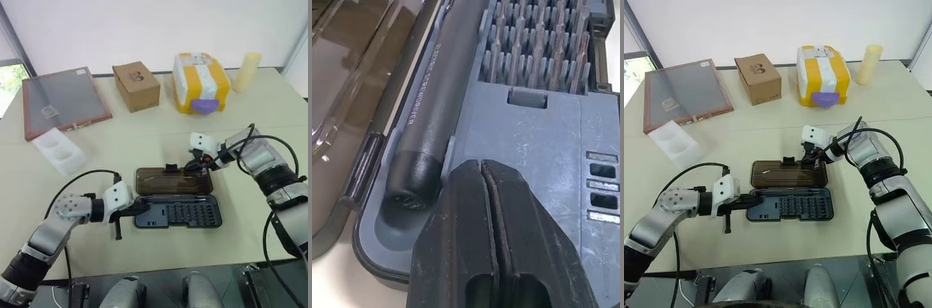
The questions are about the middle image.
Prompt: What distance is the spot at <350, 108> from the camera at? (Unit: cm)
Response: 14 cm

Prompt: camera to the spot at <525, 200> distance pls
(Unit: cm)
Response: 7 cm

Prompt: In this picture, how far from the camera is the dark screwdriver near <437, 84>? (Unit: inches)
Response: 5 in

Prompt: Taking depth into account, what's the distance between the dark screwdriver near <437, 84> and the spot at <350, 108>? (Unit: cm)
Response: 5 cm

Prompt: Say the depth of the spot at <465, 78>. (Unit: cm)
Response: 13 cm

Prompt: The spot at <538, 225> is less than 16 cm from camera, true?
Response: Yes

